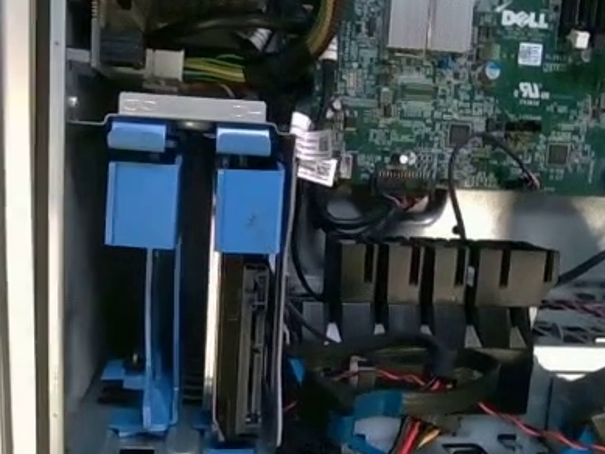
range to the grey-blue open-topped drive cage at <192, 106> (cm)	18
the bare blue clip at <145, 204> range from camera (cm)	18
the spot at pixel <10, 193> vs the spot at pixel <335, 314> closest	spot at pixel <335, 314>
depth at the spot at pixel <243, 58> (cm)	25
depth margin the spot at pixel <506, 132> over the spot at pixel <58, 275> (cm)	17
